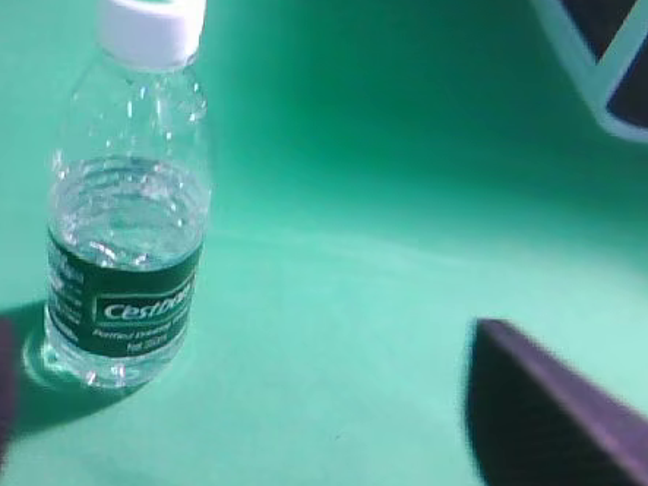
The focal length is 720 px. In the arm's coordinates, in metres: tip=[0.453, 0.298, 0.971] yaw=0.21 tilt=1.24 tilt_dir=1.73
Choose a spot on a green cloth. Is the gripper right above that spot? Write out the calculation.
Green cloth: pixel (392, 223)
Where the gripper would land: below the image
Error right in the image ≈ 0.120 m
Error up in the image ≈ 0.239 m
Image right, in the arm's axes = (cos(yaw), sin(yaw)) = (cos(0.21), sin(0.21)) = (0.978, 0.208)
Image up, in the arm's axes = (-sin(yaw), cos(yaw)) = (-0.208, 0.978)
Move = error right * image right + error up * image up = 0.120 * (0.978, 0.208) + 0.239 * (-0.208, 0.978) = (0.068, 0.259) m
Goal = tip + move = (0.453, 0.298) + (0.068, 0.259) = (0.521, 0.557) m
Distance to move = sqrt(0.068^2 + 0.259^2) = 0.268 m
Lined up (within 0.02 m)? 0.268 >= 0.02, so no
